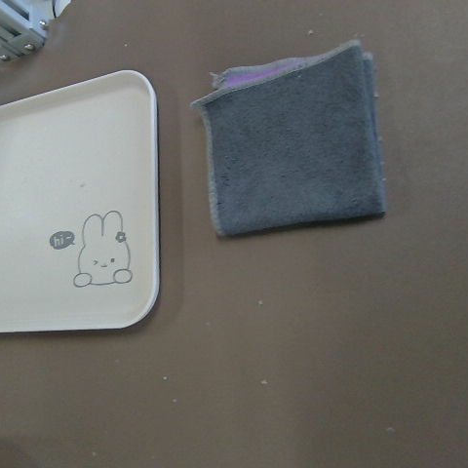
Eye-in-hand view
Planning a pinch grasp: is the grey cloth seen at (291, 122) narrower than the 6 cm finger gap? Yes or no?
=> no
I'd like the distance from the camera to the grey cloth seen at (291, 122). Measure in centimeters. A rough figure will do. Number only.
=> 33
